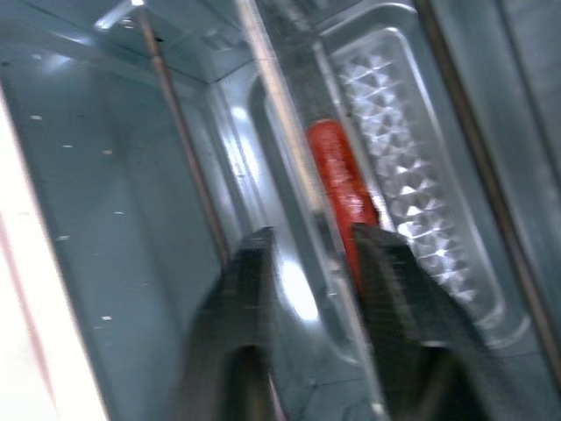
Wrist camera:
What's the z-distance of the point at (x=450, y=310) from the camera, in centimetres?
6.5 cm.
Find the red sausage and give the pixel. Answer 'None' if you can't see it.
(x=337, y=171)
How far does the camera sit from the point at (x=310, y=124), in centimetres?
11.1 cm.
